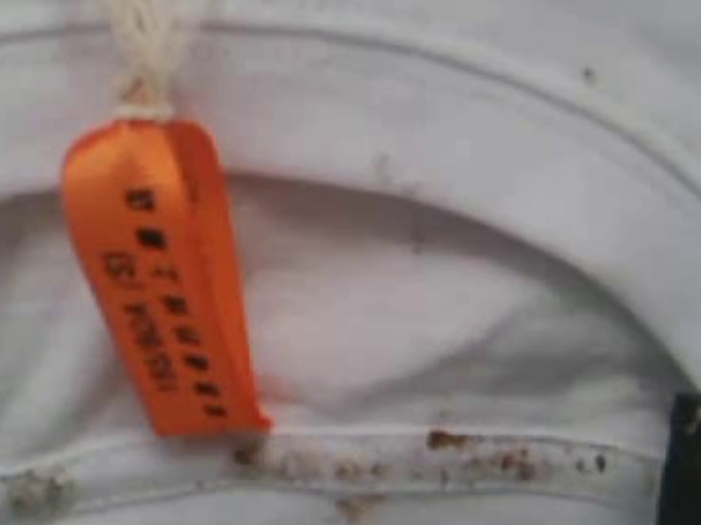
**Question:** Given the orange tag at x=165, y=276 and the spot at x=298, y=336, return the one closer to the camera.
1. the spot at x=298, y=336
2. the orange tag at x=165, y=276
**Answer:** 2

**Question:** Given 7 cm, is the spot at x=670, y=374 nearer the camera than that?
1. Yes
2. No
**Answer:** 2

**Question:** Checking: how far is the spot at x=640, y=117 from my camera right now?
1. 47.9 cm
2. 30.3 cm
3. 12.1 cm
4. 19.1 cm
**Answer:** 3

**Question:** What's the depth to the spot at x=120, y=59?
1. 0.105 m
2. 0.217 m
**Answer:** 1

